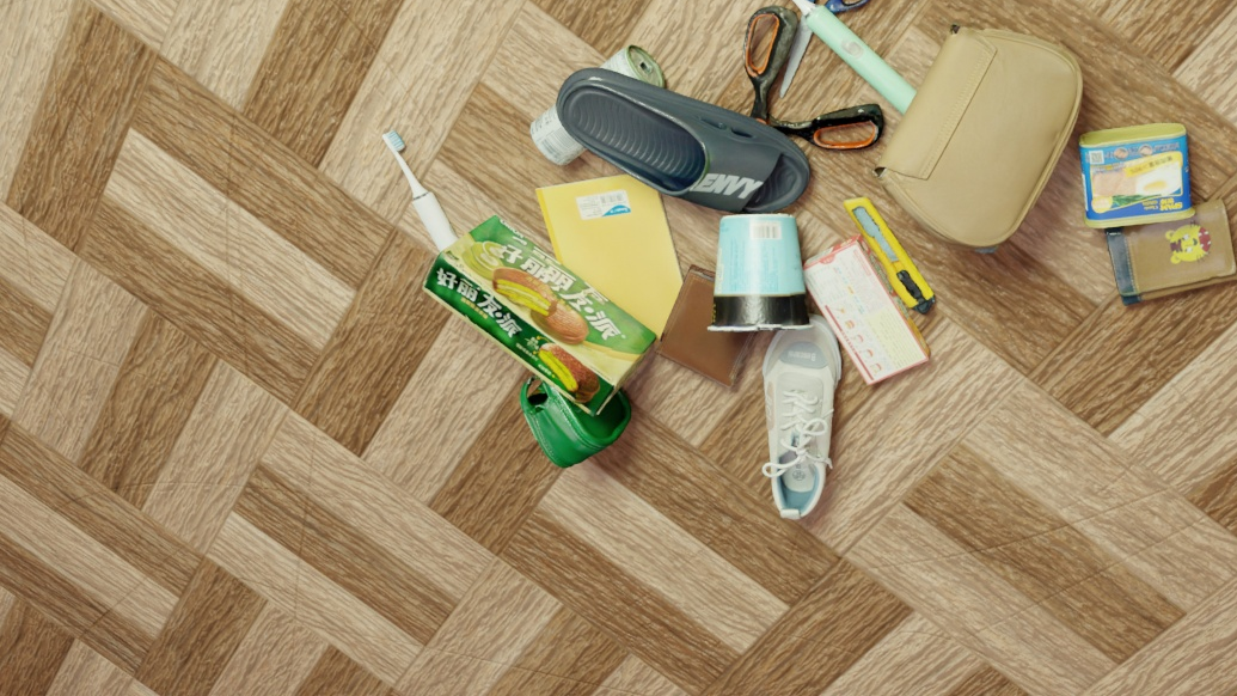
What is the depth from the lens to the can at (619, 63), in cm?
114.2
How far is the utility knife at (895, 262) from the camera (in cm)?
115.8
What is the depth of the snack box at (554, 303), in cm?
121.5
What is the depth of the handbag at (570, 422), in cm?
125.6
